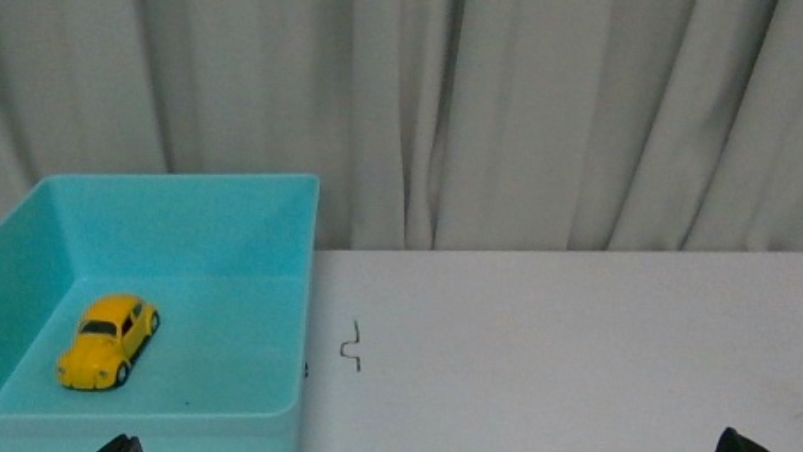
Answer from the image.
depth of the open turquoise plastic bin at column 267, row 221
(in centimetres) Round it.
=> 61
How far does the small glossy yellow beetle toy at column 108, row 341 extend at its longest? (in centimetres) Round it.
=> 8
What's the depth to the small glossy yellow beetle toy at column 108, row 341? (in centimetres) Round it.
=> 49
how wide would u say the small glossy yellow beetle toy at column 108, row 341 is
(in centimetres) Round it.
=> 4
Any idea how far the open turquoise plastic bin at column 267, row 221 is from the plain white tabletop at column 585, row 442? (in centimetres) Round it.
=> 31
